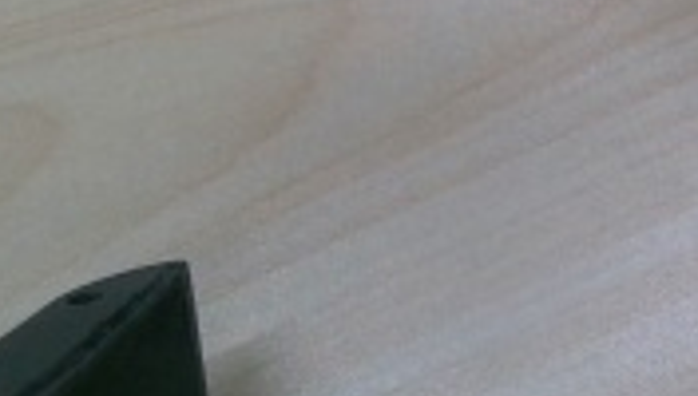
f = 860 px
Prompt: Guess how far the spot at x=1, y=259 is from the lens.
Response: The camera is 11.8 centimeters from the spot at x=1, y=259.

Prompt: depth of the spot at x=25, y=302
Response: About 11.5 centimeters from the camera.

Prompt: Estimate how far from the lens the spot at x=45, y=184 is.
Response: I'd estimate 12.3 centimeters.

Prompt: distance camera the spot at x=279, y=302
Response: Roughly 10.8 centimeters.

